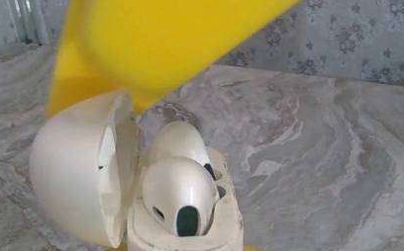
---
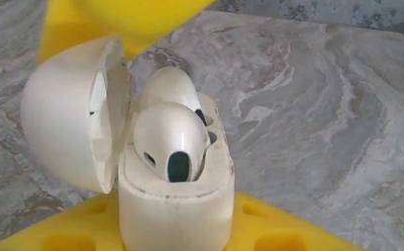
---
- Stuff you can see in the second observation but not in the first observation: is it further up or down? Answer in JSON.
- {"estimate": "down"}
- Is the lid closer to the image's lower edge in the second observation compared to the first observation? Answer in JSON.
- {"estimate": "no"}
